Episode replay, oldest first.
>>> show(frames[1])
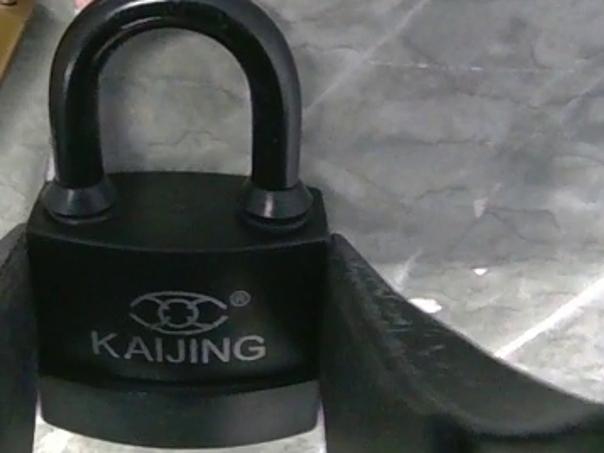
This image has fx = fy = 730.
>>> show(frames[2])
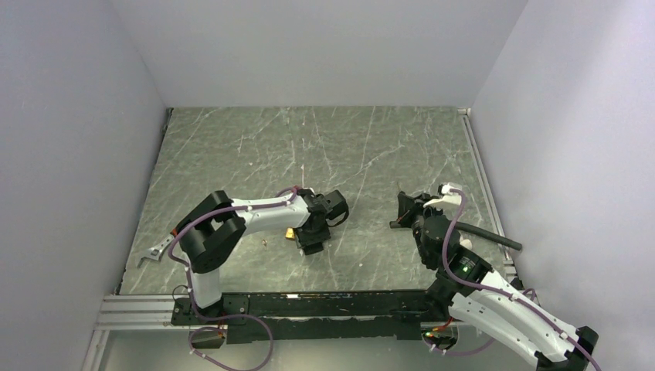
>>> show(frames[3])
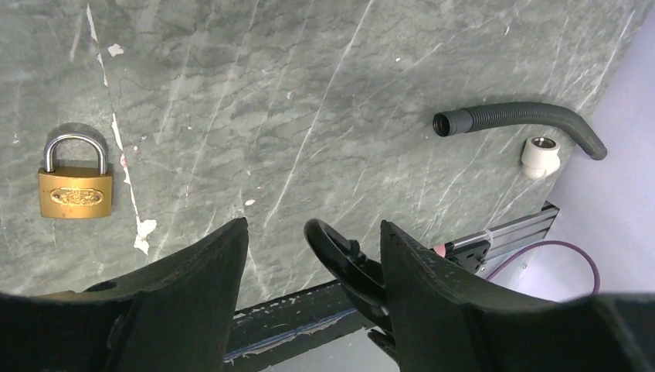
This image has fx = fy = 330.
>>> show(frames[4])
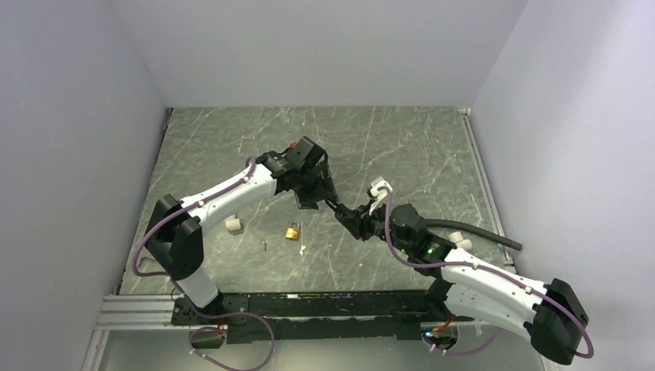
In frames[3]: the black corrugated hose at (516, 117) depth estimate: 36.5 cm.
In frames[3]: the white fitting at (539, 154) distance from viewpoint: 41.8 cm.
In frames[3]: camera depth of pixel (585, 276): 58.7 cm.
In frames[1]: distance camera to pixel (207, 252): 12.0 cm.
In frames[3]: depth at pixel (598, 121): 52.3 cm.
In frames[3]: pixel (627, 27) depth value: 41.2 cm.
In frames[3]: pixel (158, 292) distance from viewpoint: 7.1 cm.
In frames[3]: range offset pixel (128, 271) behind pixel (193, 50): 5.9 cm.
